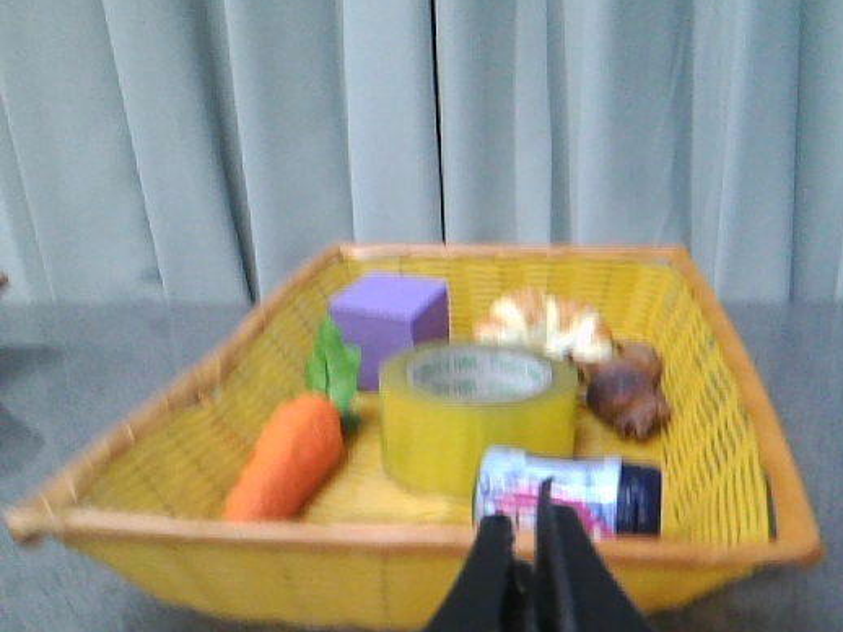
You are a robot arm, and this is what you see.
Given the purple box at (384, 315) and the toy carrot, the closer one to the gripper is the toy carrot.
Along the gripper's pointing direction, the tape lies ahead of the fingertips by 265 mm.
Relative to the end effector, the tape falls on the left.
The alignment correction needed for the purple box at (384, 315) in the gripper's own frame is 89 mm to the left and 83 mm down.
